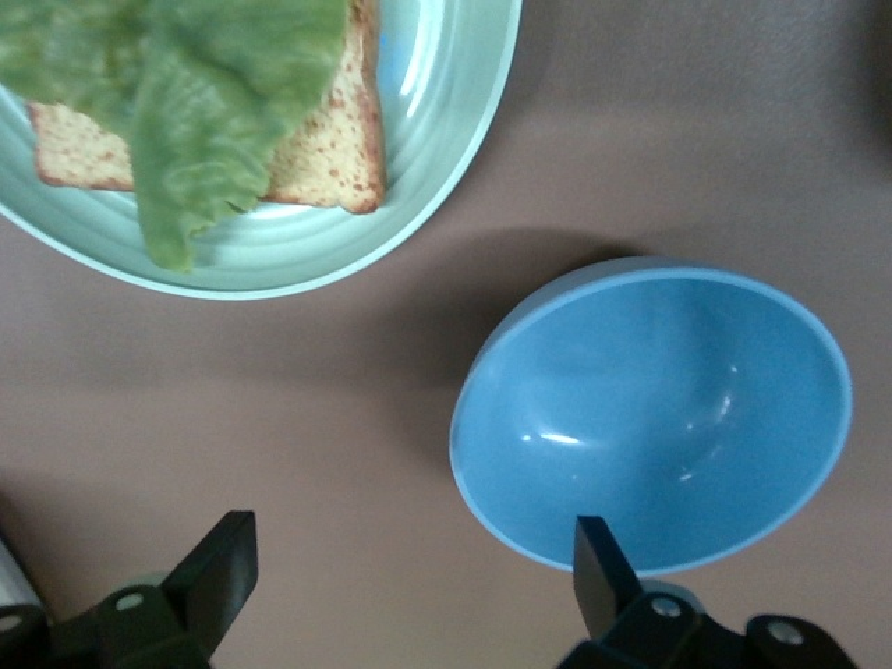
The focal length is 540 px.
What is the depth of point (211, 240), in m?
0.203
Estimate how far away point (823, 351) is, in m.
0.170
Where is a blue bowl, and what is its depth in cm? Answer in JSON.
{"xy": [666, 397], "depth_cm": 23.8}
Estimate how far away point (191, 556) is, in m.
0.124
